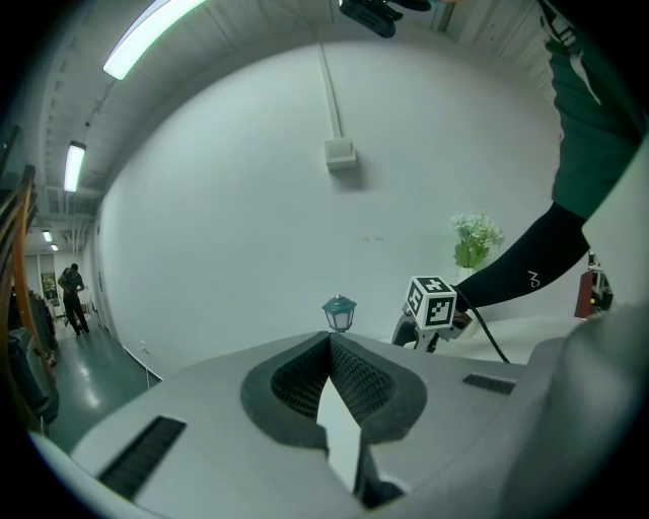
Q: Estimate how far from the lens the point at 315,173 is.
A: 44.1 cm
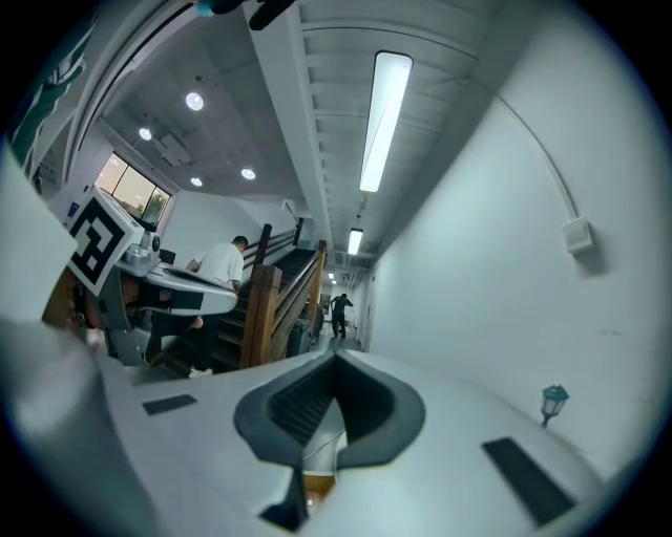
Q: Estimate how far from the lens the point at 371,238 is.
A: 334.6 cm
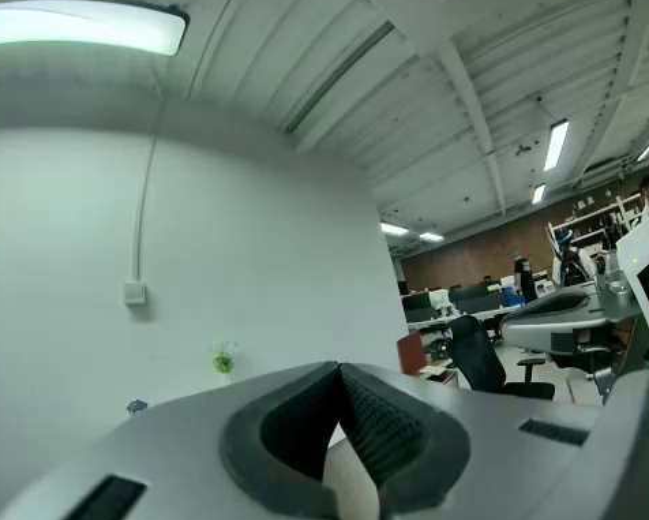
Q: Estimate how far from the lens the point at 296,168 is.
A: 152.1 cm
